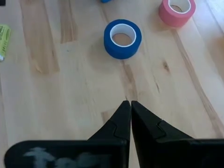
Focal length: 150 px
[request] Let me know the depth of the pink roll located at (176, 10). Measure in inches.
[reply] Looks like 10.9 in.
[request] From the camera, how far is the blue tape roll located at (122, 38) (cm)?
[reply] About 26.6 cm.
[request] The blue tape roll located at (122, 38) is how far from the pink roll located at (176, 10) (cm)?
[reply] The distance is about 11.8 cm.
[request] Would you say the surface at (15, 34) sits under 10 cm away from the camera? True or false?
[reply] False.
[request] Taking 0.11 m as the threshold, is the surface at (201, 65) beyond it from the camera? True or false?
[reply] True.
